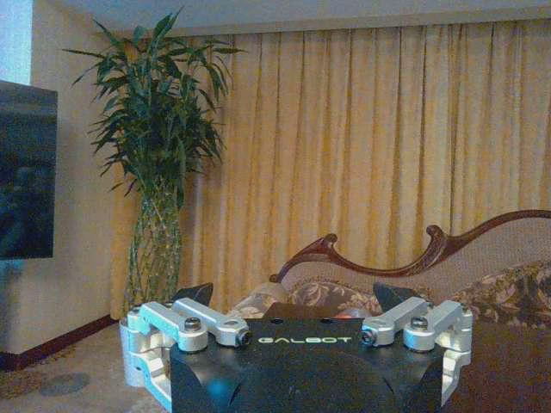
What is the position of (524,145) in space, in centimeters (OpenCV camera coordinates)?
(165.5, -43.4, 224.7)

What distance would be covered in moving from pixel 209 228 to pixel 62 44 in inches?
61.80

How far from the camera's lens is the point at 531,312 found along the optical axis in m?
1.473

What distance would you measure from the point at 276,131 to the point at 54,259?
1775 millimetres

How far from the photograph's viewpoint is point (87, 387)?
1.866m

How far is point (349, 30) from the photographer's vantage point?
244.0 cm

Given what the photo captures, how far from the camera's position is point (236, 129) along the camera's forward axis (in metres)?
2.593

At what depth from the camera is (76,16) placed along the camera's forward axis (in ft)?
7.481

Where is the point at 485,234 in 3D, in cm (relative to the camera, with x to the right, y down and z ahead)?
(111.0, 12.6, 178.9)

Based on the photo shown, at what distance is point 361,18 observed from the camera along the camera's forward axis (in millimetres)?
2231

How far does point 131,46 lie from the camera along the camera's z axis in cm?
251.5

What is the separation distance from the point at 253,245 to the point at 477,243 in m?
1.484

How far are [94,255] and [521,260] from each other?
2.788m

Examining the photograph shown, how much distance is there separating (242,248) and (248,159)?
0.679 m

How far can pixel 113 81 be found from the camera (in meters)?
1.899

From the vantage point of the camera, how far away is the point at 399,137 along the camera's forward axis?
2.360 m

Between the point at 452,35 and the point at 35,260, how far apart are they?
10.248ft

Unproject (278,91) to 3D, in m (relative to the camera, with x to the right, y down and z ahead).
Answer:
(0.011, -0.893, 2.536)
